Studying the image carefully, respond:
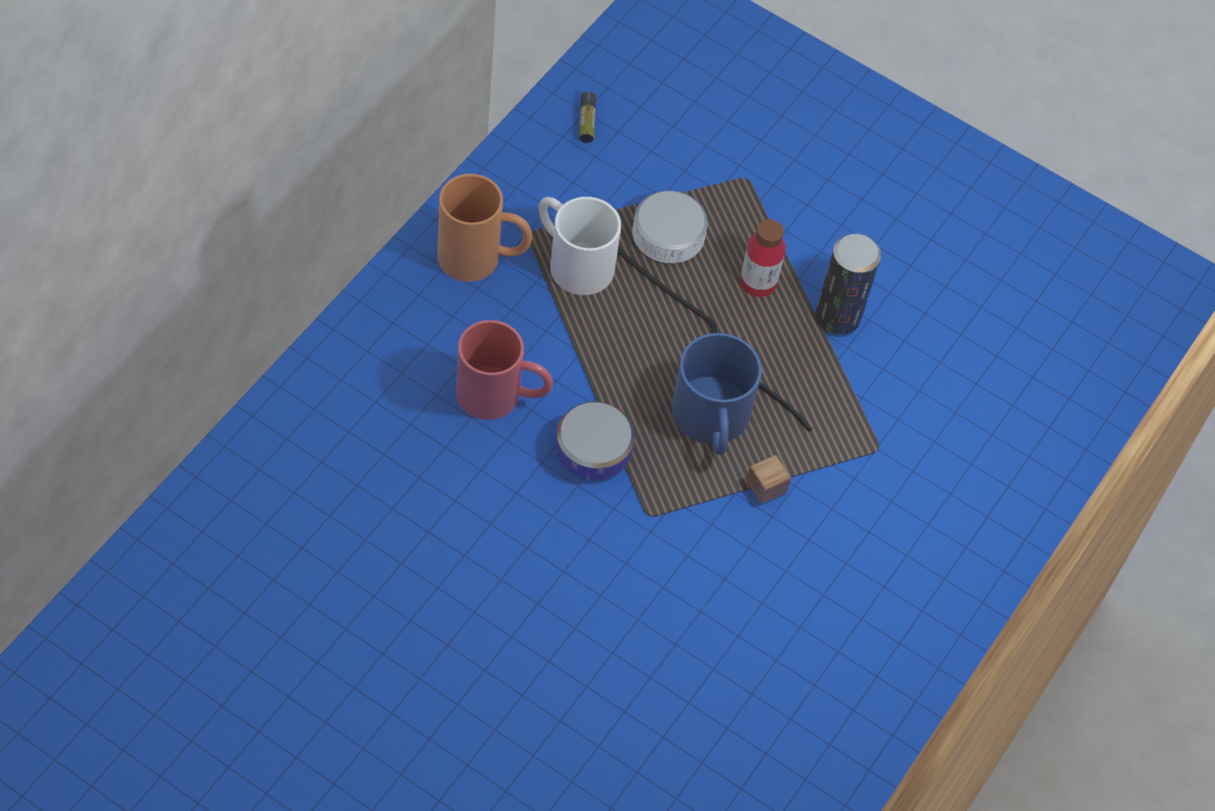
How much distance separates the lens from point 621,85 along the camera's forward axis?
113.01 inches

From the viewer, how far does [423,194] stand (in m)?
3.46

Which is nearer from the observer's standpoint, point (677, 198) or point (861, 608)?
point (861, 608)

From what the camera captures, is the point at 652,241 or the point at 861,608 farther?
the point at 652,241

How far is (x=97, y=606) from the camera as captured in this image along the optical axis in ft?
8.03

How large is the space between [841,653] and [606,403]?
1.236 feet

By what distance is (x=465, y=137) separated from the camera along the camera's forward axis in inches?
137.12

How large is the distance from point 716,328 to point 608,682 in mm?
460

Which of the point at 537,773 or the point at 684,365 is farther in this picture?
the point at 684,365

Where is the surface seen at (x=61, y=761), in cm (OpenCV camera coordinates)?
(-54.6, 35.5, 235.6)

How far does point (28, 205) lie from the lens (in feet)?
8.18

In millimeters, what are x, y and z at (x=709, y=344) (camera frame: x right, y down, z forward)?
(112, -67, 2593)

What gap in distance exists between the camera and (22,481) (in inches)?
111.55

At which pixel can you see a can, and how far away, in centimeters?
[594,441], 255.9 centimeters

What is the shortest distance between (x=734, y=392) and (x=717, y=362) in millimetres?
43

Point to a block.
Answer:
[768, 479]

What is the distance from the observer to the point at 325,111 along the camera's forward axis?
3.01 m

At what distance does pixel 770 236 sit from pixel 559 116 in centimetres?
34.9

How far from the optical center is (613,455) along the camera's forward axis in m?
2.55
